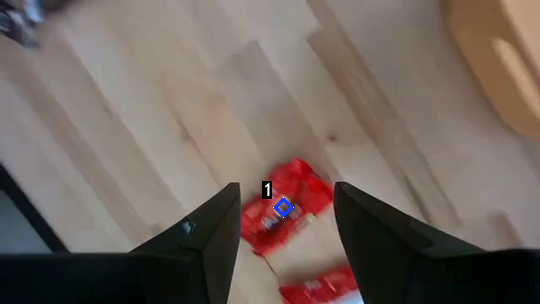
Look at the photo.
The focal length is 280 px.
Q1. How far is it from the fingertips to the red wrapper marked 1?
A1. 10.4 centimetres

